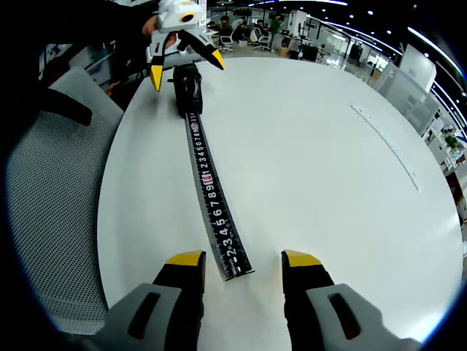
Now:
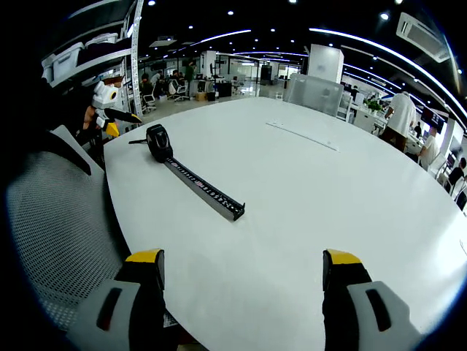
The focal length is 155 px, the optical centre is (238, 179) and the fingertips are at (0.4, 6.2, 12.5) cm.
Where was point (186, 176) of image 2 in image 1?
[195, 147]
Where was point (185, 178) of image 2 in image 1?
[192, 150]
